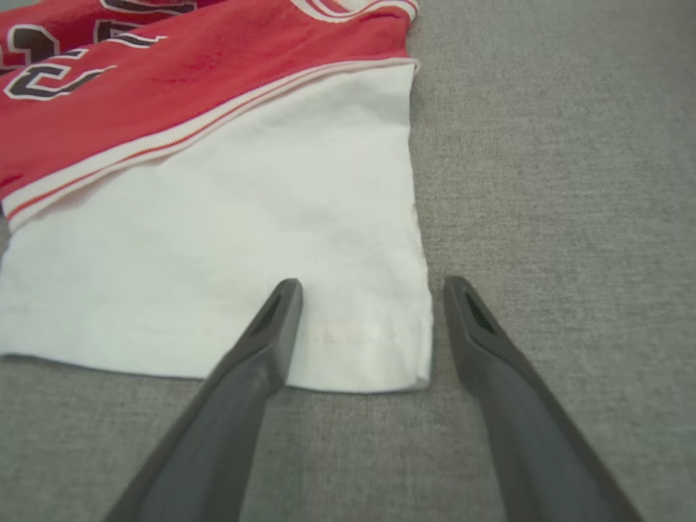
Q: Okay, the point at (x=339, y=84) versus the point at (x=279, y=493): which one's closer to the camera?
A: the point at (x=279, y=493)
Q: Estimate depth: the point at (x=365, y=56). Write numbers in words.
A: fifteen centimetres
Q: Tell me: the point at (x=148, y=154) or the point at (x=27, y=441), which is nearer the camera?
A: the point at (x=27, y=441)
